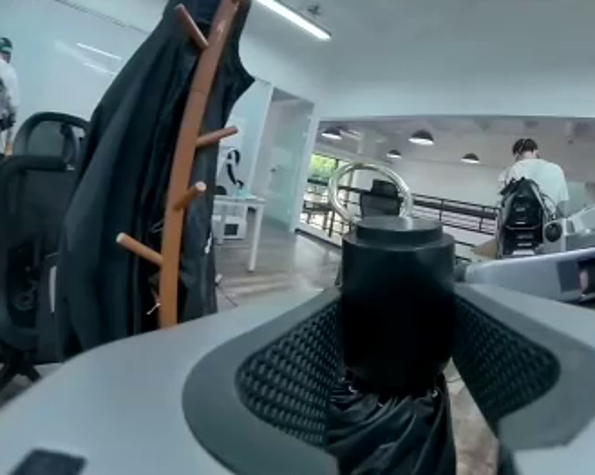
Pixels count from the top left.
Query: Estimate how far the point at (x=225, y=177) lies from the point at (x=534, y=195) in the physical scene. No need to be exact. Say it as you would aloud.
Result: Two hundred fifty-five centimetres
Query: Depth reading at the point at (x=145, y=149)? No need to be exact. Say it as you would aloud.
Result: Forty-nine centimetres
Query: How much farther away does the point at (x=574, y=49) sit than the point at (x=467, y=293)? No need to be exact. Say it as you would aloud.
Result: One hundred thirty-nine centimetres
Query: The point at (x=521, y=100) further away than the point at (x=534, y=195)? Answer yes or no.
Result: Yes
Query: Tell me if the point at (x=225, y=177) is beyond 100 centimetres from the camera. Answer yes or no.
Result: Yes
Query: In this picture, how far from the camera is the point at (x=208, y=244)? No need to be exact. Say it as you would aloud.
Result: Sixty centimetres
